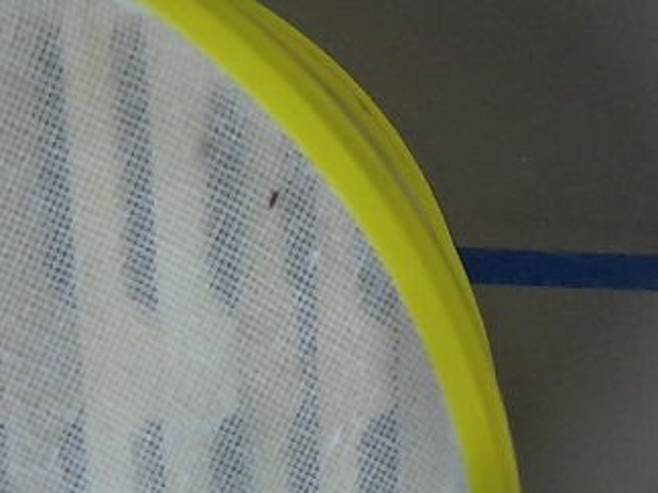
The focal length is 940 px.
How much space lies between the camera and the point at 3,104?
16.4 centimetres

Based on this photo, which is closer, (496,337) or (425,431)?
(425,431)

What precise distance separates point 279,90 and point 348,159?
12 millimetres

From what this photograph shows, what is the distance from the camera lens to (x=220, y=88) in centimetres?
15.6

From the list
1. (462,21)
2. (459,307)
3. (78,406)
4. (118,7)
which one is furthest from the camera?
(462,21)

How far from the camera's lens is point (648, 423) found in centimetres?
25.9

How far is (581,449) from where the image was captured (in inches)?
10.29

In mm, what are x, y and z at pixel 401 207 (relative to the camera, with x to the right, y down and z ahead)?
(10, -5, 124)

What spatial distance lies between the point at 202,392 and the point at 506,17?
129 millimetres

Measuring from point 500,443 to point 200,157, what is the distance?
7.1 centimetres

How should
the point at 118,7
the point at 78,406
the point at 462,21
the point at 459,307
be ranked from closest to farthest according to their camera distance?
the point at 459,307 → the point at 118,7 → the point at 78,406 → the point at 462,21

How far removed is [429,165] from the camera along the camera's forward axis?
0.249 metres

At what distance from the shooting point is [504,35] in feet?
0.795

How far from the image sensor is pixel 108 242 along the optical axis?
0.171 metres

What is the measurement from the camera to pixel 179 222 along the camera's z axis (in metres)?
0.167

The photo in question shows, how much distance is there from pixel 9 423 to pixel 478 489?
97mm

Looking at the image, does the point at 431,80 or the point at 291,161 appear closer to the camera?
the point at 291,161

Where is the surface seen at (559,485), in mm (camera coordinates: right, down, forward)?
(66, 68, 264)

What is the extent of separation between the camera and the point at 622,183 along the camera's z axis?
24.7cm

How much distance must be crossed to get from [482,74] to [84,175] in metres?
0.117

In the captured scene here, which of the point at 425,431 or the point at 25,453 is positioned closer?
the point at 425,431

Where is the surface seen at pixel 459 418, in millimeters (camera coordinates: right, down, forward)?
(17, 23, 124)
